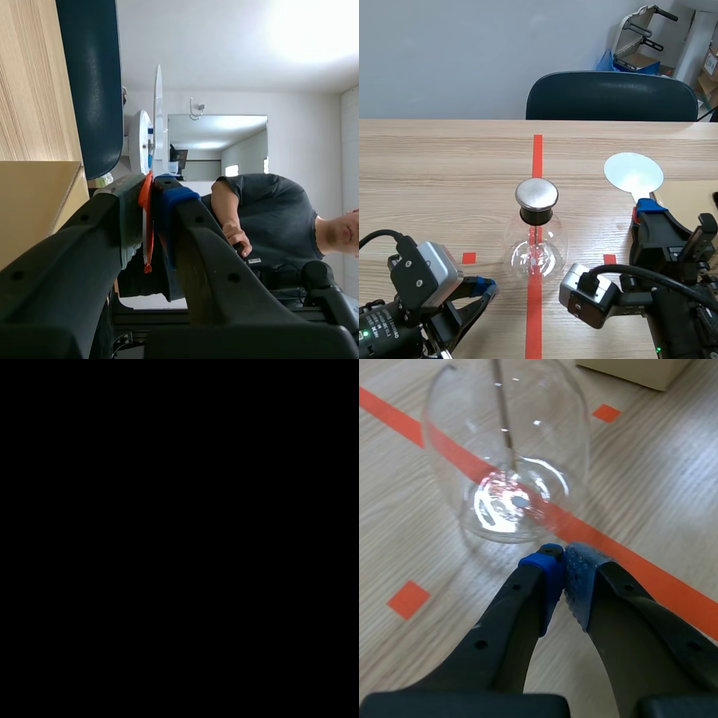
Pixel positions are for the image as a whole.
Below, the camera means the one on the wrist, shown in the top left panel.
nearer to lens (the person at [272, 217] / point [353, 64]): the person at [272, 217]
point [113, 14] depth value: 0.50 meters
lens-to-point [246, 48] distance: 1.97 meters
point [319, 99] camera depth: 2.73 meters
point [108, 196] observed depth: 0.10 meters
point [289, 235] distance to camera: 1.07 meters
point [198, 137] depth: 3.24 meters
